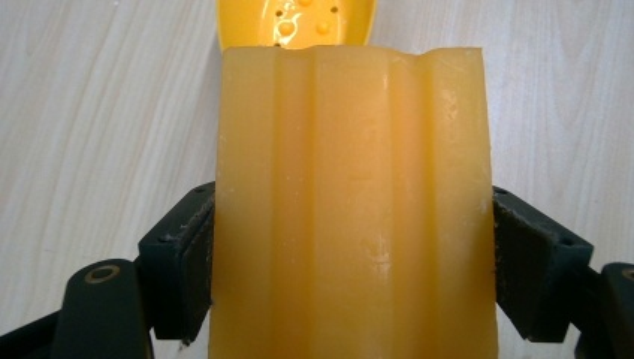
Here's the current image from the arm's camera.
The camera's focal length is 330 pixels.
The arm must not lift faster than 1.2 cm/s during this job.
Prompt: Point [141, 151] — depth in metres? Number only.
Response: 0.21

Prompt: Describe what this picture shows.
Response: A ridged, waxy-looking yellow-orange block sits between two black gripper jaws, with part of a bright yellow item with small holes behind it and a pale wood-grain surface below.

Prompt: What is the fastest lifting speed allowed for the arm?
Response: 1.2 cm/s

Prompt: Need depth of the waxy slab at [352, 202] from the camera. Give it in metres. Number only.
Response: 0.08

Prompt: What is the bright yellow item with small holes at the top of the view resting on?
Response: It appears to be resting on a pale surface with a wood grain.

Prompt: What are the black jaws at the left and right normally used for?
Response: They are used to grip and hold objects.

